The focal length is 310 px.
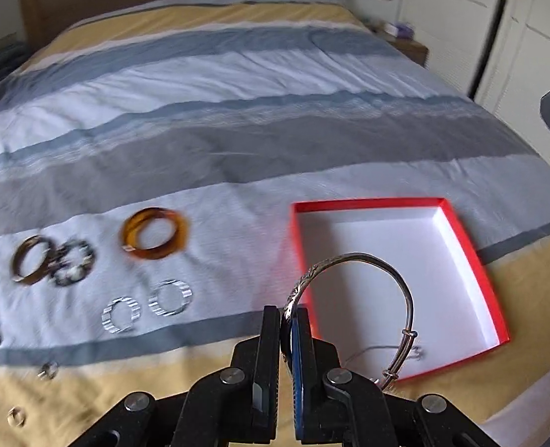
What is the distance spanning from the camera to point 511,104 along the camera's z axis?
1069mm

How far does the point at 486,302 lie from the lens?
27.0 centimetres

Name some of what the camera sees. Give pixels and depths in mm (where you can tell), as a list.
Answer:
- brown bangle (30, 264)
- amber bangle (154, 235)
- red-rimmed white box (394, 279)
- striped bedspread (204, 147): 450 mm
- beaded bracelet (74, 264)

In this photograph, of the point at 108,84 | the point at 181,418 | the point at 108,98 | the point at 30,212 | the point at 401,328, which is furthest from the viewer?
the point at 108,84

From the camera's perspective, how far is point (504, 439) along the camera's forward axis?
178mm

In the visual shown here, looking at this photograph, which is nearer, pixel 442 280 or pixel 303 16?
pixel 442 280

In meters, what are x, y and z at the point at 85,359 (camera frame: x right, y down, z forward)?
(-0.190, 0.132, 0.239)

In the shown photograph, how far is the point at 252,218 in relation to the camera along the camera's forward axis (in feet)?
1.195

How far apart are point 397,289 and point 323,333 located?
0.329 ft

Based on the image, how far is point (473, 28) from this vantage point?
1.116 meters

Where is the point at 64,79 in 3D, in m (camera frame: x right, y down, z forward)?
(-0.681, -0.470, 0.732)

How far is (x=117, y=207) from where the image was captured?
368mm

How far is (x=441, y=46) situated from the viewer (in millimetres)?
1391

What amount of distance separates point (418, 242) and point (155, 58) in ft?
2.780

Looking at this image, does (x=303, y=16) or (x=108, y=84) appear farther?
(x=303, y=16)

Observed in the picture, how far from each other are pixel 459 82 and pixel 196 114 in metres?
1.558

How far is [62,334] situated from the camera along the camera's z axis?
0.251m
